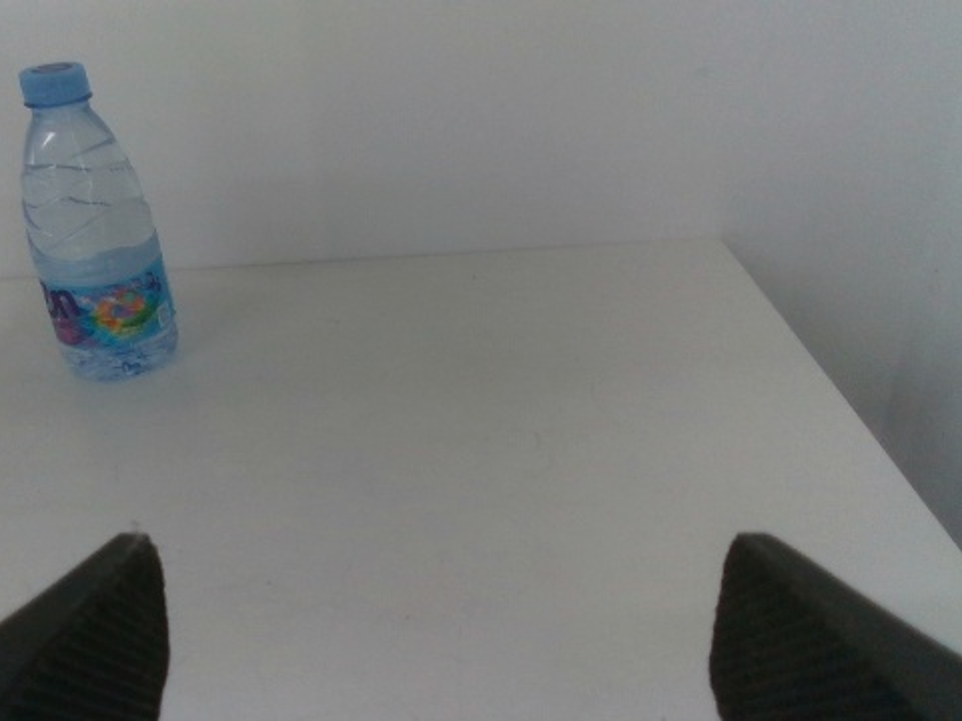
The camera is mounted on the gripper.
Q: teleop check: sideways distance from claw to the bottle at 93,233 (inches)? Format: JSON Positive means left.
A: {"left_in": 6.5}
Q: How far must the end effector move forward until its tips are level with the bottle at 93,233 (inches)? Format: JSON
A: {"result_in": 14.5}
